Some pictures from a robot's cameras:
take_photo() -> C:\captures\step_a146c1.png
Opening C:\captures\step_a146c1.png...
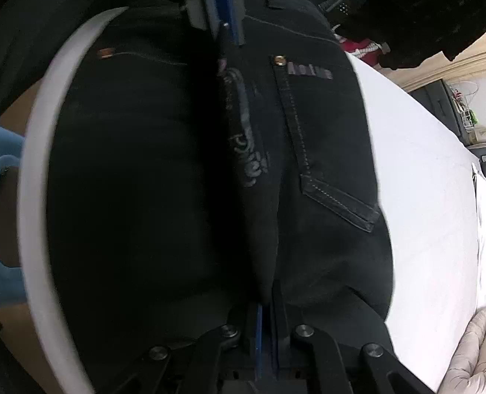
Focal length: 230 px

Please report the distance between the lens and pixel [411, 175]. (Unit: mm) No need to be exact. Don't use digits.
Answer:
Three hundred thirty-two millimetres
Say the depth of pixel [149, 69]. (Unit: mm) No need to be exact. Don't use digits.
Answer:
One hundred fifty-seven millimetres
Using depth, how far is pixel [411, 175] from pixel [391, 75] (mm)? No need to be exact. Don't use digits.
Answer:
One thousand three hundred forty-four millimetres
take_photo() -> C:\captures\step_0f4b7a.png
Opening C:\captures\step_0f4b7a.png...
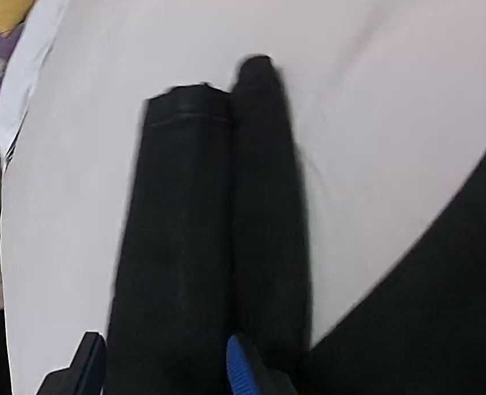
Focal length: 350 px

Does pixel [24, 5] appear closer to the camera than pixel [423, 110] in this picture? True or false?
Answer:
False
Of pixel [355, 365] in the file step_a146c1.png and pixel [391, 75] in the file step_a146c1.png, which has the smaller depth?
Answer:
Pixel [355, 365] in the file step_a146c1.png
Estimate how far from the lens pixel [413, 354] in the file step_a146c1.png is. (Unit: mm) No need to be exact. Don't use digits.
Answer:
Two hundred ninety-seven millimetres
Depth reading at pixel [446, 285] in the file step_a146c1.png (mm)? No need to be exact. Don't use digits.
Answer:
Three hundred eighty-four millimetres
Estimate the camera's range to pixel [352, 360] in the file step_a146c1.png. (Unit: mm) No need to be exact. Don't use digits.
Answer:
Fifty-six millimetres
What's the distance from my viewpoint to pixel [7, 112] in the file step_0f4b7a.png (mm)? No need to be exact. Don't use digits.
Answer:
One thousand seventeen millimetres
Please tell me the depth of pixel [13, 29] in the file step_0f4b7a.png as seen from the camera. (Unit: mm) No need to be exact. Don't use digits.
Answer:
One thousand twenty-four millimetres
